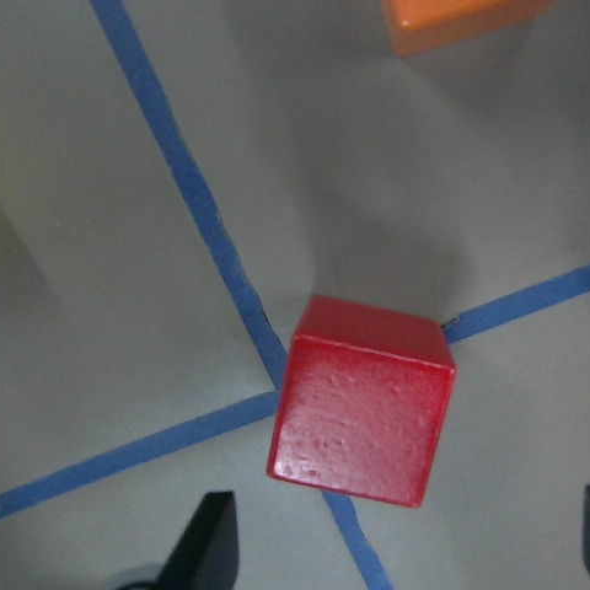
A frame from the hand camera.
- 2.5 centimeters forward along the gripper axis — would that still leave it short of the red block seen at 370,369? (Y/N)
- N
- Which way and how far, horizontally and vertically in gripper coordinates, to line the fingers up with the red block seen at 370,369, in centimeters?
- left by 1.0 centimeters / up by 3.6 centimeters
